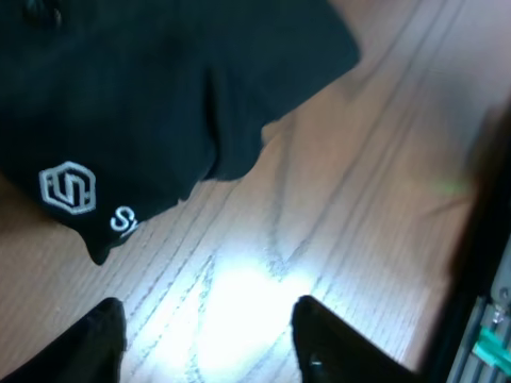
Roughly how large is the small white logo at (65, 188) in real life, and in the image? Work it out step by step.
Physical span ~ 2.2 cm
Edge pixels: (40, 188), (94, 188)
Span in the image = 94 - 40 = 54 px
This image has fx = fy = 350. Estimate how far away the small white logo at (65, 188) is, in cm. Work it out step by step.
Depth = focal length * physical span / span in the image = 350 * 2.2 / 54 = 14.3 cm
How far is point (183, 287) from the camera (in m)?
0.209
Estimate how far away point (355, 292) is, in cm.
25.4
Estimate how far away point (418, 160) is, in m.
0.280
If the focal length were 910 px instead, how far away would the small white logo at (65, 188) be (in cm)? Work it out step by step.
Depth = focal length * physical span / span in the image = 910 * 2.2 / 54 = 37.1 cm
